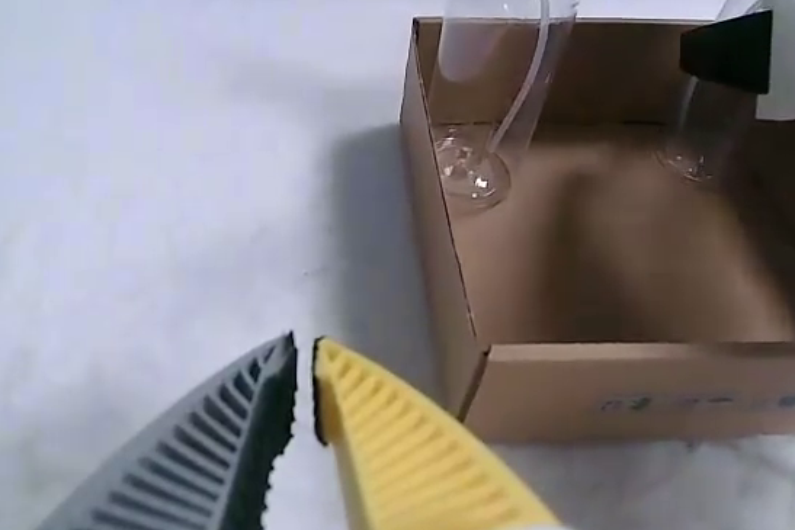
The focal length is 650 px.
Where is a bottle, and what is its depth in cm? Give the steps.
Location: (512, 3)
Edge pixels: (444, 24), (564, 47)
Span in the image = √((564 − 444)² + (47 − 24)²) = 122 px
Real span ≈ 4.1 cm
Distance = focal length × real span ÷ span in the image = 650 × 4.1 ÷ 122 = 21.8 cm
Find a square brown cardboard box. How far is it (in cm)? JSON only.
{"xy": [622, 301], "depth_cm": 23.9}
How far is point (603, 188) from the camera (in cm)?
27.7
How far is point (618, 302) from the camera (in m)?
0.239
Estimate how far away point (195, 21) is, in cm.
35.2
